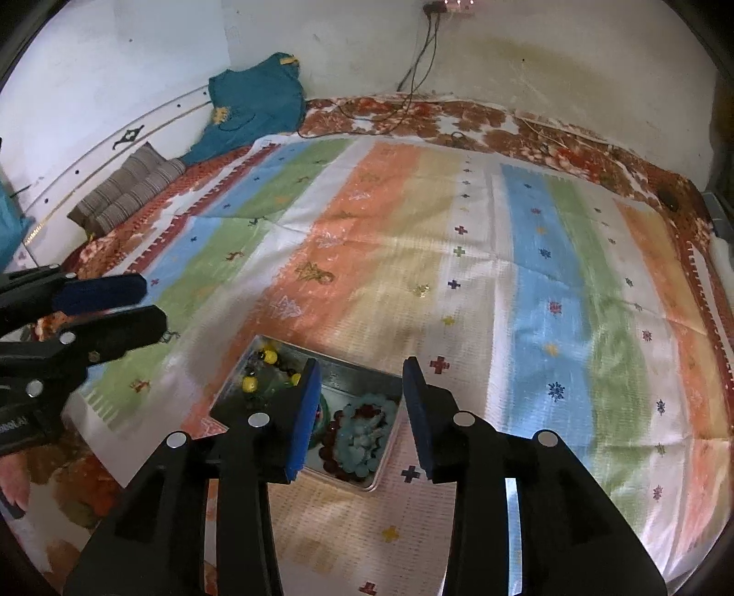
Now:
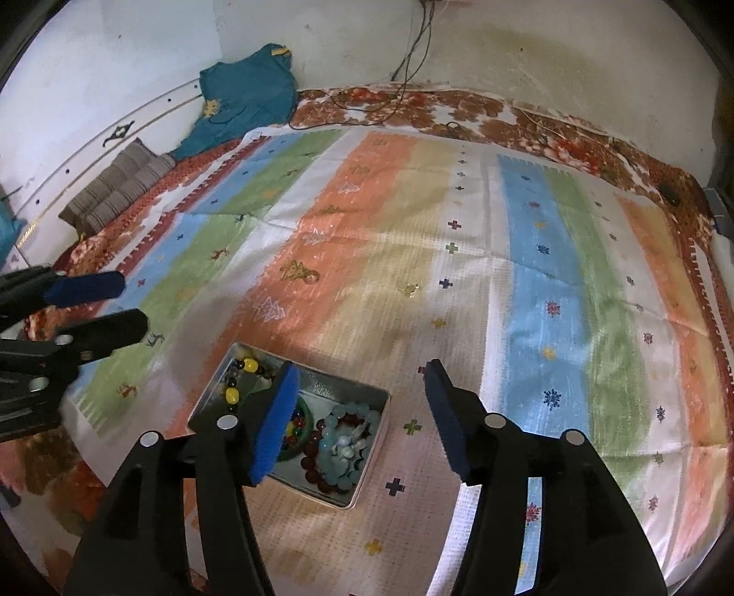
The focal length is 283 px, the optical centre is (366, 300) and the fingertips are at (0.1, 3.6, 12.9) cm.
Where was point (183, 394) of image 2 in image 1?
[200, 388]
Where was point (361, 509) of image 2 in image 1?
[378, 496]
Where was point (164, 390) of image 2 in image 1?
[181, 385]
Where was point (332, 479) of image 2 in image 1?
[350, 467]
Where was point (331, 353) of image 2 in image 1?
[347, 348]
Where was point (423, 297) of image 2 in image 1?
[433, 297]
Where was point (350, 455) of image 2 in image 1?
[366, 443]
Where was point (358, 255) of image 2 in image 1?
[371, 257]
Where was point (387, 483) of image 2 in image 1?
[403, 471]
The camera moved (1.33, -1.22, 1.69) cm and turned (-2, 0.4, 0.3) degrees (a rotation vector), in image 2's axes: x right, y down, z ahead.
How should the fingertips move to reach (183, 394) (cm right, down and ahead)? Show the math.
Match in image 1: (200, 388)
Lens distortion: too large to triangulate
Depth by eye ≈ 24.7 cm
Right of the camera ≈ -19.7 cm
Down from the camera ≈ 10.3 cm
From the fingertips = (right, down, depth) - fingertips = (-19.7, 10.3, 24.7) - (0.1, 3.6, 12.9) = (-19.8, 6.7, 11.8) cm
Between the fingers? no
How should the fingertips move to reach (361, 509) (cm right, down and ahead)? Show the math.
Match in image 1: (378, 496)
Lens distortion: too large to triangulate
Depth by eye ≈ 18.3 cm
Right of the camera ≈ -0.4 cm
Down from the camera ≈ 16.9 cm
From the fingertips = (right, down, depth) - fingertips = (-0.4, 16.9, 18.3) - (0.1, 3.6, 12.9) = (-0.5, 13.3, 5.4) cm
Between the fingers? no
